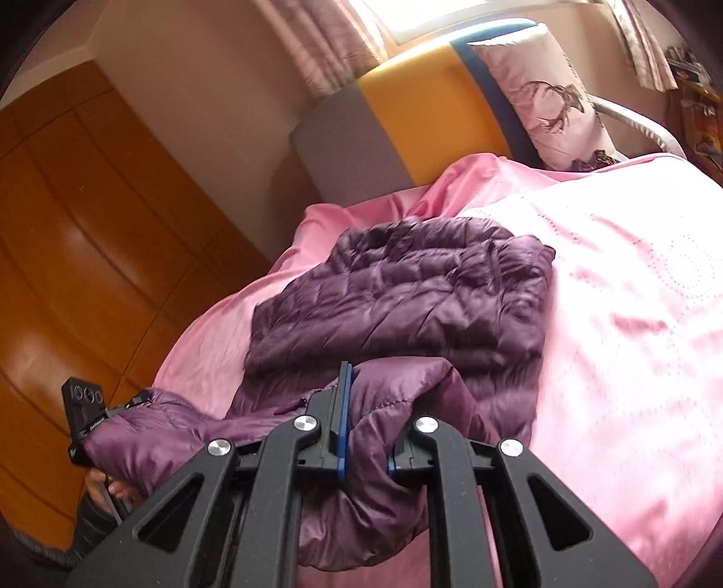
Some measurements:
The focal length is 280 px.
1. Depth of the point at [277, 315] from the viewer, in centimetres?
about 45.2 centimeters
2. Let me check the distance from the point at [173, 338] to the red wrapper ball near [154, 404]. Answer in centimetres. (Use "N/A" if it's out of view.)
N/A
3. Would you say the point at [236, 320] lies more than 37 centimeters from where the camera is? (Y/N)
Y
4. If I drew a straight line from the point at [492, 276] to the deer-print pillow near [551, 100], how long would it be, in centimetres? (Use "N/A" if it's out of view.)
about 76.5 centimeters
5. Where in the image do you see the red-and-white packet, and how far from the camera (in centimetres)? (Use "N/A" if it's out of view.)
N/A
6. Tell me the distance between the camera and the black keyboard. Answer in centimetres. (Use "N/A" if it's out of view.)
N/A
